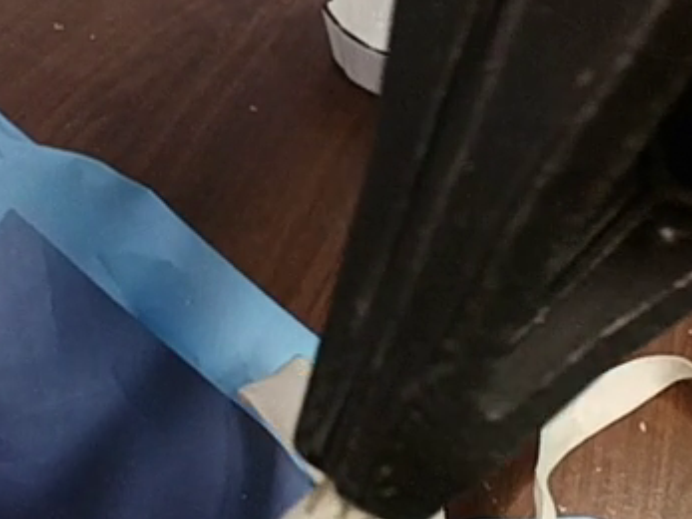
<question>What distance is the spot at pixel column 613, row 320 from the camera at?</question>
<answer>The camera is 7.3 cm from the spot at pixel column 613, row 320.</answer>
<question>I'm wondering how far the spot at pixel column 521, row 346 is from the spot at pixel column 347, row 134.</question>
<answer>My estimate is 35.3 cm.</answer>
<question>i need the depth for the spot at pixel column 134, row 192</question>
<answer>The camera is 25.4 cm from the spot at pixel column 134, row 192.</answer>
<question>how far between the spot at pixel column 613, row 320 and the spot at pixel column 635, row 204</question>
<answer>About 1.8 cm apart.</answer>
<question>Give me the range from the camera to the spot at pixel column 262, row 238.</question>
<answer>Its depth is about 35.2 cm.</answer>
